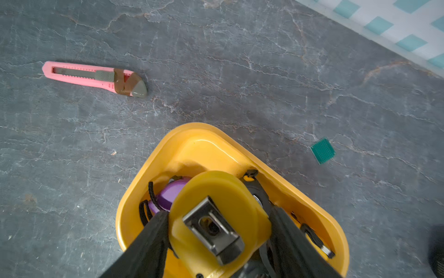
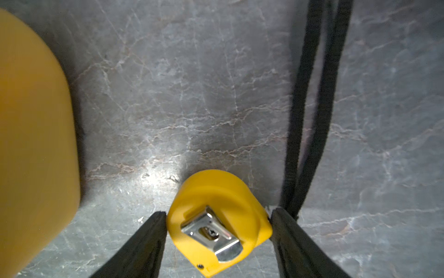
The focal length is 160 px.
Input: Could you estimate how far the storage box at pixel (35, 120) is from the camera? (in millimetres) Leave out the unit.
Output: 78
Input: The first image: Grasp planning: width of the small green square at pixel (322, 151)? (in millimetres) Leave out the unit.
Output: 31
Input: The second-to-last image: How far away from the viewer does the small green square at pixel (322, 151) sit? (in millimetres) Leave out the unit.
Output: 240
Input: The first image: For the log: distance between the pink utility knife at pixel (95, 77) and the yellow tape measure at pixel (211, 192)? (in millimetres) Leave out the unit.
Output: 249
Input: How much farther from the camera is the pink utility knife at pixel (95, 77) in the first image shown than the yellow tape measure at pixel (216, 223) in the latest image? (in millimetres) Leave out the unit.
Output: 149
